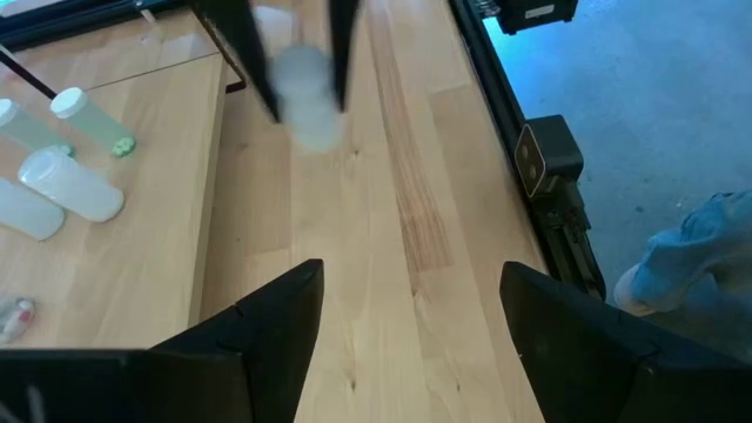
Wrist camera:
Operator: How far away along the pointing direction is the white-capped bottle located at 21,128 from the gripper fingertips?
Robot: 23.3cm
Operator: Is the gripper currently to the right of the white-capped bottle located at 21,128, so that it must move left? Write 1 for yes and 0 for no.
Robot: 1
